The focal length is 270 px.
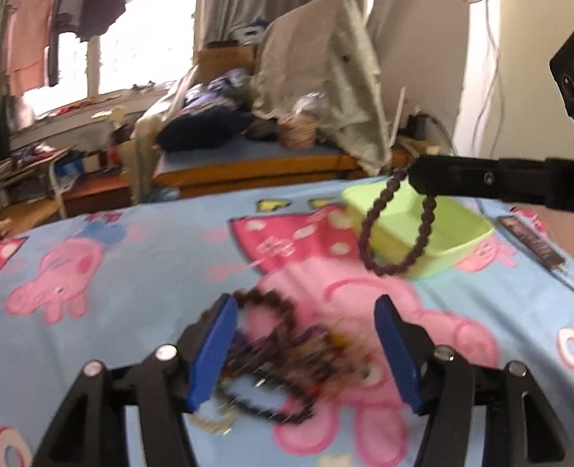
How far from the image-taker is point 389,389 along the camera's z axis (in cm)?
17.0

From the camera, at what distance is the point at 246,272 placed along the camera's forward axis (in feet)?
0.930

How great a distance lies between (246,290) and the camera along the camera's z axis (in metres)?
0.261

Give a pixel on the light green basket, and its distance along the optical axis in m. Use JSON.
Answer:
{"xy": [453, 231], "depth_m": 0.342}

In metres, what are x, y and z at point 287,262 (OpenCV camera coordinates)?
(0.001, 0.033, 0.298)

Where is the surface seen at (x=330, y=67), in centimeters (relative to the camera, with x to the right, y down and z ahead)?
(8.8, -35.8, 49.7)

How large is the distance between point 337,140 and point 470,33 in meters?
0.463

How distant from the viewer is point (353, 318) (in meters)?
0.232

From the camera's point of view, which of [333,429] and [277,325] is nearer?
[333,429]

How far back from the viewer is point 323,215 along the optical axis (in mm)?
383

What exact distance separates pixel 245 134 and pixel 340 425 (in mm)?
655

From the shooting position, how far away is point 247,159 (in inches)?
19.92

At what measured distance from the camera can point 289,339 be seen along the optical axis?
19.9cm

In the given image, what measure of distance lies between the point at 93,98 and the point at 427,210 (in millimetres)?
2019

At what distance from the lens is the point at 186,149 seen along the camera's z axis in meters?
0.557

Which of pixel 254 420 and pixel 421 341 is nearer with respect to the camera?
pixel 421 341

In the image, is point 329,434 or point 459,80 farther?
point 459,80

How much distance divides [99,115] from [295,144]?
1035mm

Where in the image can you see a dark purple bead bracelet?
(392, 240)
